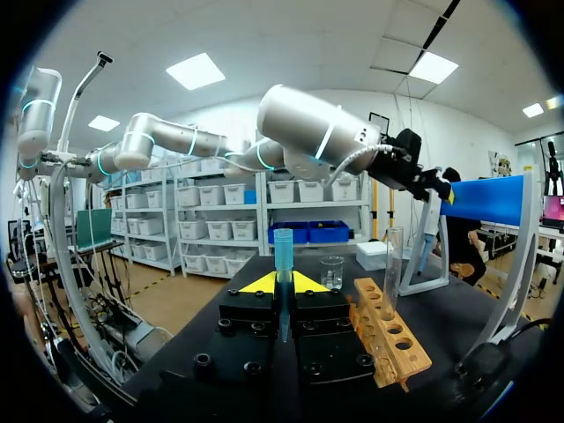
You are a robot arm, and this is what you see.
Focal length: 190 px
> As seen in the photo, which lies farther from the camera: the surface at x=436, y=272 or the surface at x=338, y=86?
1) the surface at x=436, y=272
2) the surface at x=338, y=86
2
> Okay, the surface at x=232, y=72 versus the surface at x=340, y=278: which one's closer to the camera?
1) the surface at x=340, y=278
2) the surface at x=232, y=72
1
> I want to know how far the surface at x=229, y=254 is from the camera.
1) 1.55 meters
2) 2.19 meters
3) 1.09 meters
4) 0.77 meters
2
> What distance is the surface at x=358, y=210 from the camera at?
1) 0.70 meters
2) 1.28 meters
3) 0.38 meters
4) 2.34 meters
4
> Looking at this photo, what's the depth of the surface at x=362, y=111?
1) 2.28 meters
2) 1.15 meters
1
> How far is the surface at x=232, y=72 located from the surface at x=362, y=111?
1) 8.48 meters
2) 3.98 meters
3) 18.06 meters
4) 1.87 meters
4
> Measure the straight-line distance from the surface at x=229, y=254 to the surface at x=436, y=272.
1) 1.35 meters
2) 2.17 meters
2
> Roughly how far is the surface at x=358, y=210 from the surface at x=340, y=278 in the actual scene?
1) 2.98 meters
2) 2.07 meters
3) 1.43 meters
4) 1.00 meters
2
